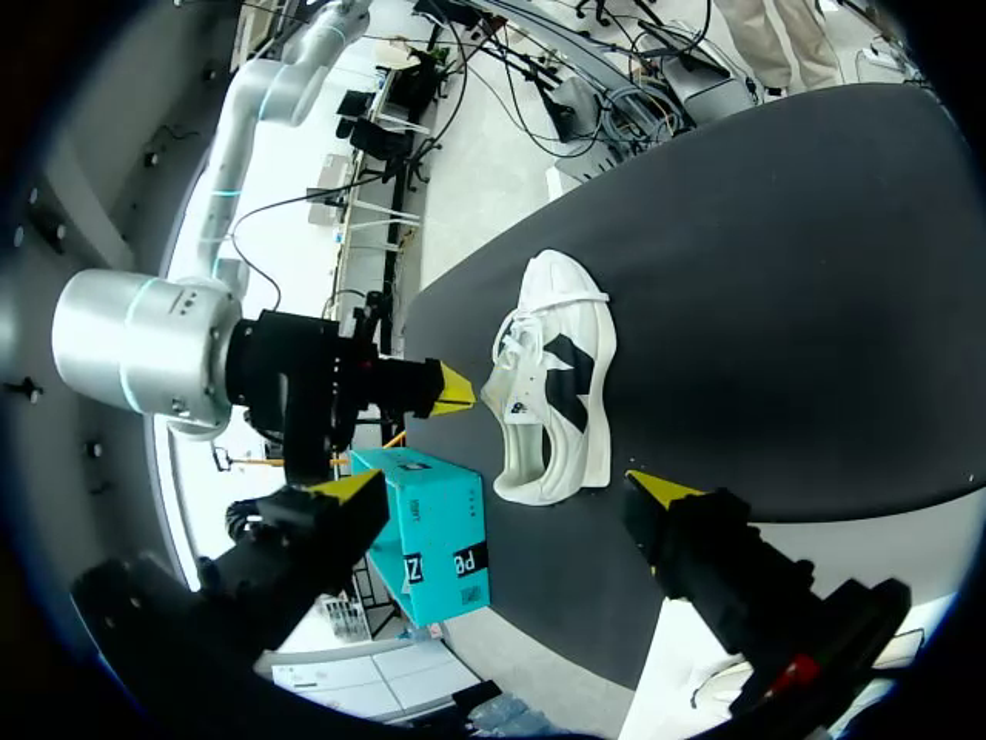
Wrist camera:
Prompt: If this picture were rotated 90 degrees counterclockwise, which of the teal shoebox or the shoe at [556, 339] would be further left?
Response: The shoe

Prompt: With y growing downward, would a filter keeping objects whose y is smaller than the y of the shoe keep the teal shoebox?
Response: No

